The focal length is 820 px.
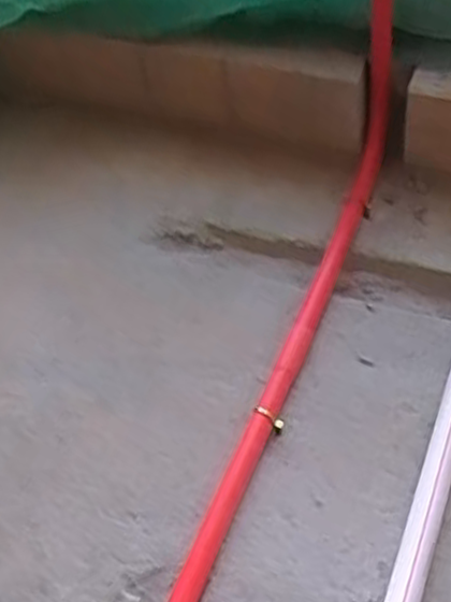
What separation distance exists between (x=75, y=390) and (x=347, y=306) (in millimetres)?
265

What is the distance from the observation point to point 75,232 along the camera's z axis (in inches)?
34.36

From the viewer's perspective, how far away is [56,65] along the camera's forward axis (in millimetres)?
918

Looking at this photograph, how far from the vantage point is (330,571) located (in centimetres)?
62.8

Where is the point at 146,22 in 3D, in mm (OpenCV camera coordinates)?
(-79, -283, 841)

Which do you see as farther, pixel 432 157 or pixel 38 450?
pixel 432 157

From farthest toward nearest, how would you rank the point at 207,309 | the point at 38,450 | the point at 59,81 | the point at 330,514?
the point at 59,81
the point at 207,309
the point at 38,450
the point at 330,514

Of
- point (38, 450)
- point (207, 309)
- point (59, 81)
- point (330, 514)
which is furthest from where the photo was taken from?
point (59, 81)

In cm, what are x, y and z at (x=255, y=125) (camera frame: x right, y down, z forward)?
(3.2, -19.0, 88.9)

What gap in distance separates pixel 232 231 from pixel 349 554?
14.51 inches

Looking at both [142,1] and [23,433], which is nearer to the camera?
[23,433]

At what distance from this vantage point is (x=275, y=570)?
24.94 inches

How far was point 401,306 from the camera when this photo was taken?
802 millimetres

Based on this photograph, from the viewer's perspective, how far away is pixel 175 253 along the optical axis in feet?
2.846

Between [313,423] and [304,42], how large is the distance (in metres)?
0.376

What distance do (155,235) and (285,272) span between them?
14.4 centimetres

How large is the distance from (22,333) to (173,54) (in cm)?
32.3

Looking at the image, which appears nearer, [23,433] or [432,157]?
[23,433]

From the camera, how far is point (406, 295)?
824 millimetres

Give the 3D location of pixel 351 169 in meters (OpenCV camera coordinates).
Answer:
(0.134, -0.140, 0.865)

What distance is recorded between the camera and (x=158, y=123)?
946 mm

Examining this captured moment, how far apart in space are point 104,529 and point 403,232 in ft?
1.371

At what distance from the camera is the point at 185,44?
2.772 feet
